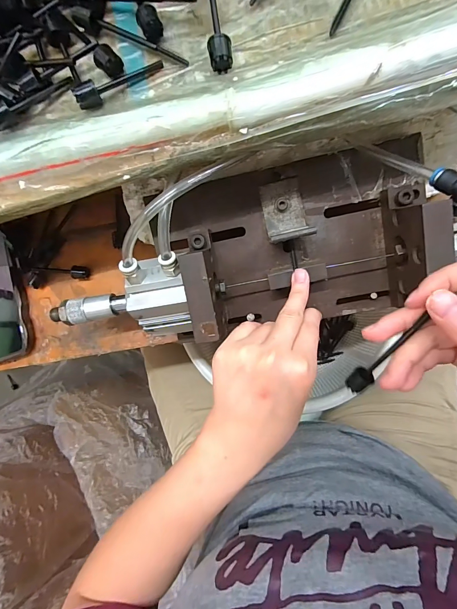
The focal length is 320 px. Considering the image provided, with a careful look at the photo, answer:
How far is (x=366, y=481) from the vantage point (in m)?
0.301

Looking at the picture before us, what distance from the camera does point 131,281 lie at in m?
0.259

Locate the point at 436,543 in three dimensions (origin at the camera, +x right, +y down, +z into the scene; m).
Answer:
(0.133, 0.152, 0.203)

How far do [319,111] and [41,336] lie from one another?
1.170 ft

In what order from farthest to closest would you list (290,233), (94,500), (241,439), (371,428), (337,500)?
(94,500) > (371,428) > (337,500) > (290,233) > (241,439)

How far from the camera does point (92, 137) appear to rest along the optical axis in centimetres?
20.7

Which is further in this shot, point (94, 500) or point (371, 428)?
point (94, 500)

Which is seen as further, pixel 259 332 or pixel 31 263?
pixel 31 263

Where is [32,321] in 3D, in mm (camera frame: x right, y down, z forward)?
(-226, 20, 368)

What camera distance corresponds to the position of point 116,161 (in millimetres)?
216

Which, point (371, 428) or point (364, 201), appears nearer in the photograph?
point (364, 201)

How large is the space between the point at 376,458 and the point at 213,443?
0.691ft

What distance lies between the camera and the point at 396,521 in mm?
234

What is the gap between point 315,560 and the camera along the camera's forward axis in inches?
7.93

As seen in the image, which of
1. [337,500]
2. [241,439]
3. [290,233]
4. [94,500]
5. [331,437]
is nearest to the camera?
[241,439]

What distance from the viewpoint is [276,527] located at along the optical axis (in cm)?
24.0

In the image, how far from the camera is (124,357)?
85.2 cm

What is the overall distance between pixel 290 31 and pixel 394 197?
0.471 ft

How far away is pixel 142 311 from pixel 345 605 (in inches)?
9.02

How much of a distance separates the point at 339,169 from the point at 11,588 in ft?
3.077

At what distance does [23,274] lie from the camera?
366 millimetres

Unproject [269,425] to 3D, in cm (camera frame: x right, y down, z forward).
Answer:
(2.8, 8.1, 21.2)

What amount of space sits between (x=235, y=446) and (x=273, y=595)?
0.083 m
